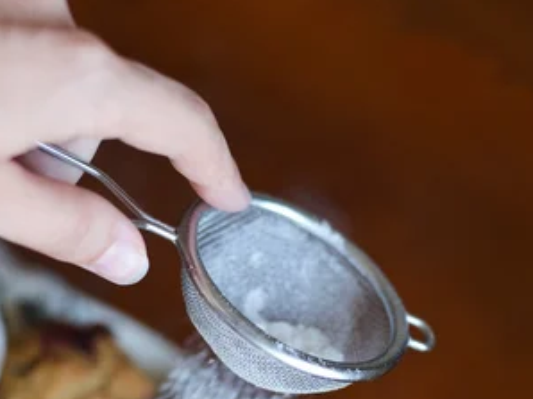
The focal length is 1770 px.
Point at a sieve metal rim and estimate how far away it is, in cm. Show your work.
Position in the image: (267, 339)
Opposite edges: (177, 228), (403, 355)
Apparent size = √((403 - 177)² + (355 - 228)²) = 259 px
True size ≈ 7.5 cm
Depth = focal length × true size / apparent size = 1770 × 7.5 / 259 = 51.3 cm
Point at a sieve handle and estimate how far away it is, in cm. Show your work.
Position in the image: (113, 190)
Opposite edges: (38, 144), (176, 240)
Apparent size = √((176 - 38)² + (240 - 144)²) = 168 px
True size ≈ 4.8 cm
Depth = focal length × true size / apparent size = 1770 × 4.8 / 168 = 50.6 cm
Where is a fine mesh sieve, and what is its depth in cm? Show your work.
Position in the image: (279, 294)
Opposite edges: (40, 147), (426, 351)
Apparent size = √((426 - 40)² + (351 - 147)²) = 437 px
True size ≈ 13.6 cm
Depth = focal length × true size / apparent size = 1770 × 13.6 / 437 = 55.1 cm
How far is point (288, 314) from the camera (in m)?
0.56
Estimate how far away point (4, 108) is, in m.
0.42
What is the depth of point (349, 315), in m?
0.56
